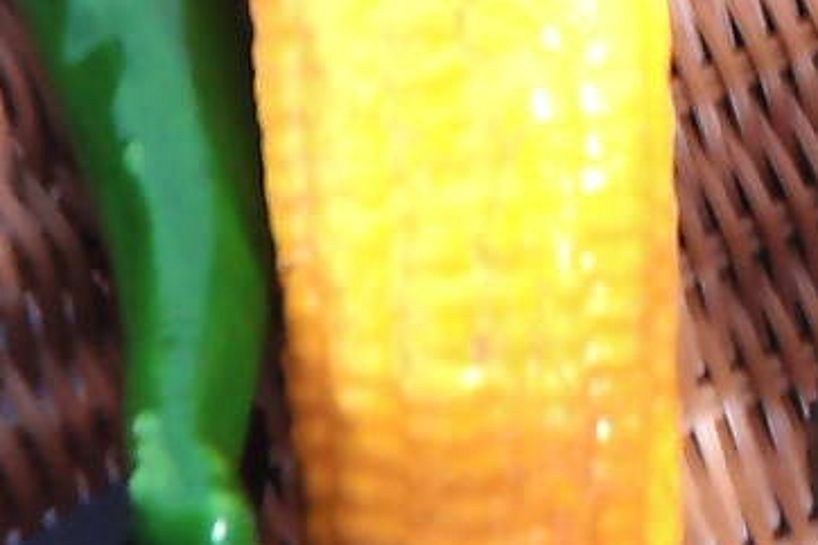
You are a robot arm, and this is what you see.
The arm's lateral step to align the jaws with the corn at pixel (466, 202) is 0.8 centimetres left.
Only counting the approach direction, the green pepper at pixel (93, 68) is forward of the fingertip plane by 0.7 centimetres.
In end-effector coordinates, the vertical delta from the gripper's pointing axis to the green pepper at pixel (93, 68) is 4.2 centimetres up.
